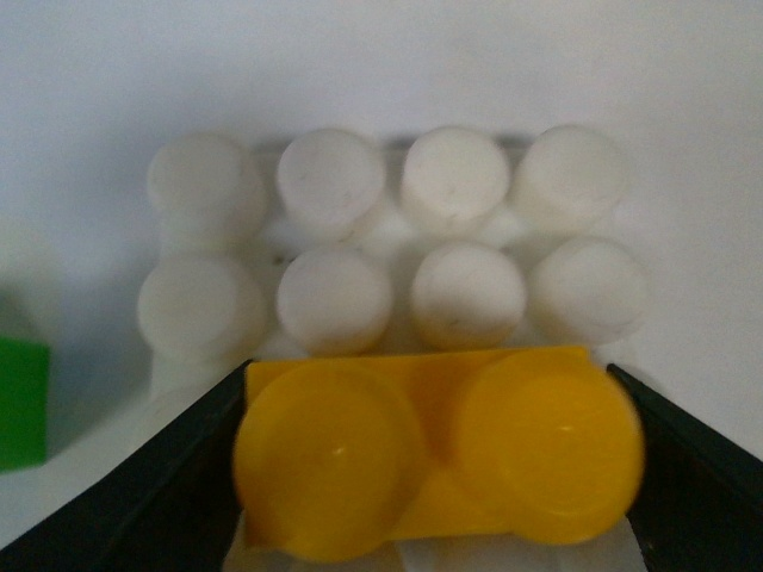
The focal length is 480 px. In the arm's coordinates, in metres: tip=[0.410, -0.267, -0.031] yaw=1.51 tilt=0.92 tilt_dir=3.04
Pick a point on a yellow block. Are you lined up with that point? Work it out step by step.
Yellow block: at (361, 452)
Going straight down, the gripper lands at: (428, 379)
Error right in the image ~ -0.015 m
Error up in the image ~ -0.017 m
Image right, in the arm's axes = (cos(yaw), sin(yaw)) = (cos(1.51), sin(1.51)) = (0.061, 0.998)
Image up, in the arm's axes = (-sin(yaw), cos(yaw)) = (-0.998, 0.061)
Move = error right * image right + error up * image up = -0.015 * (0.061, 0.998) + (-0.017) * (-0.998, 0.061) = (0.016, -0.016) m
Target = tip + move = (0.410, -0.267) + (0.016, -0.016) = (0.426, -0.283) m
Distance to move = sqrt(0.016**2 + (-0.016)**2) = 0.023 m
Lined up (within 0.02 m)? 0.023 >= 0.02, so no
